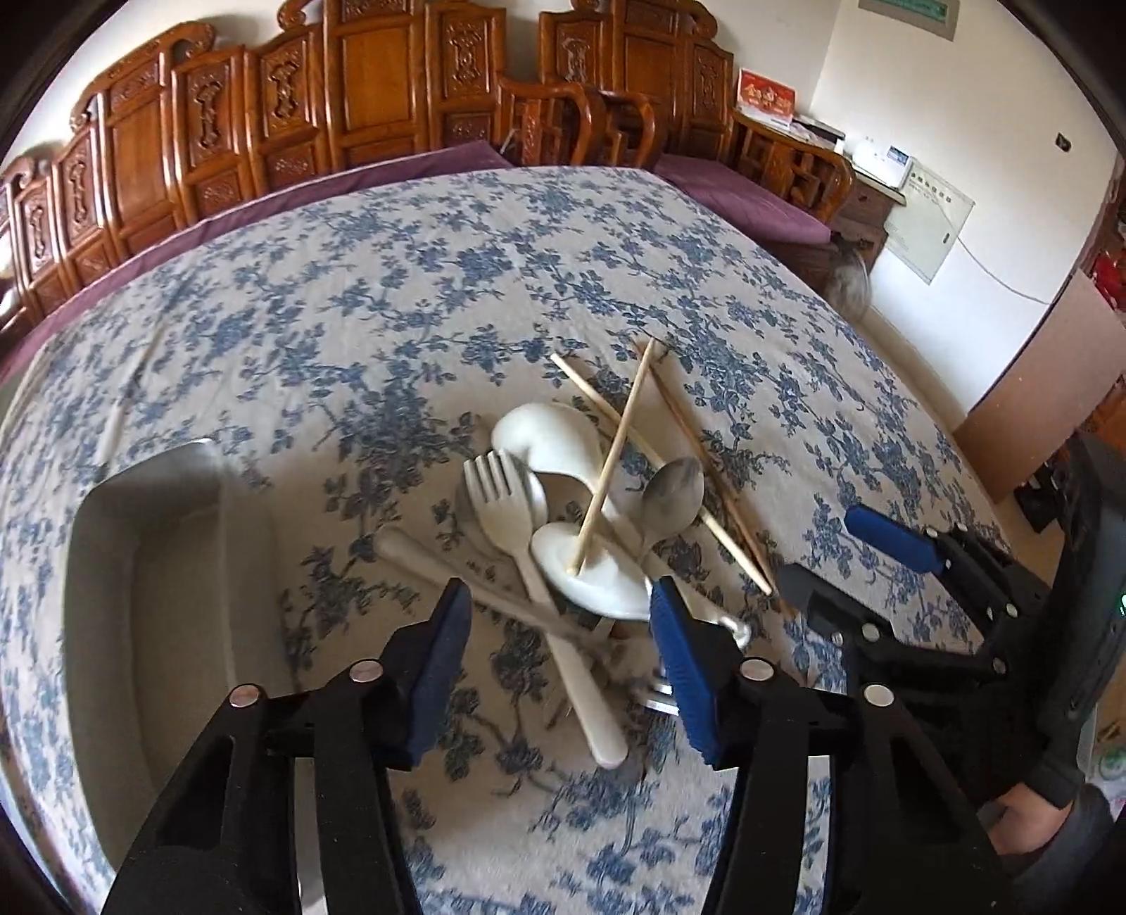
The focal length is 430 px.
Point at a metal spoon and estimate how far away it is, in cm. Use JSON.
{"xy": [673, 497], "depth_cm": 20.6}
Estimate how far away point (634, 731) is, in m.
0.161
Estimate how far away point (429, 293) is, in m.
0.308
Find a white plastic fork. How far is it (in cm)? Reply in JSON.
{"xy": [511, 525], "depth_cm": 20.3}
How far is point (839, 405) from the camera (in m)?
0.295
